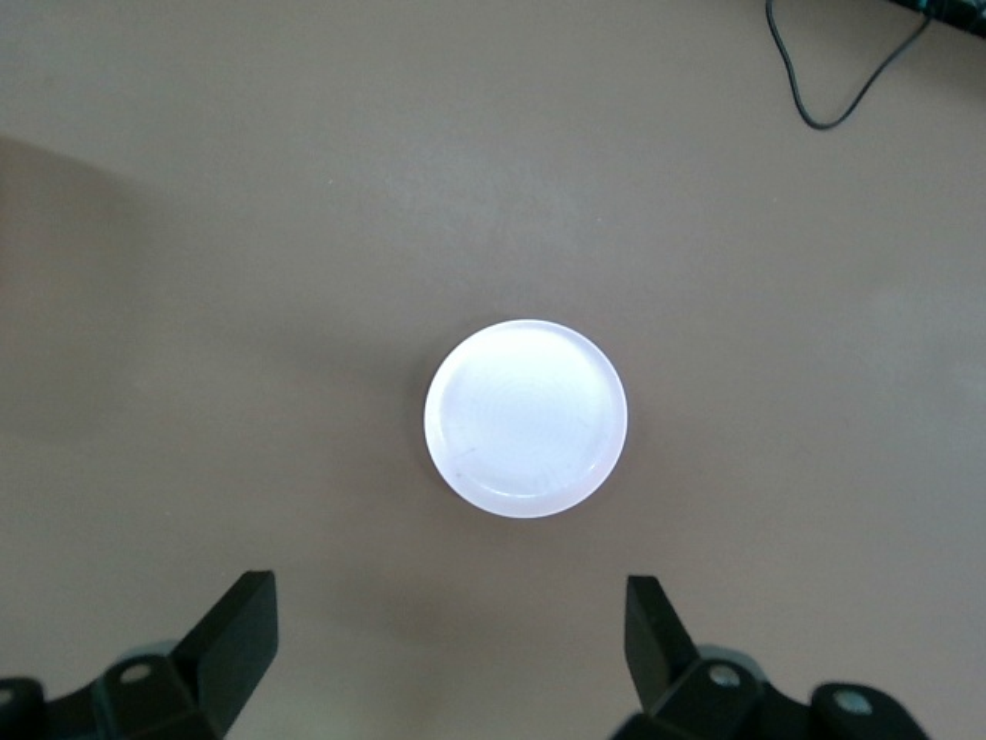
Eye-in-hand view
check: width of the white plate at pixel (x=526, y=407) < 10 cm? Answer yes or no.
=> No.
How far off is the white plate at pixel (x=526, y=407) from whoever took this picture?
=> 55.7 cm.
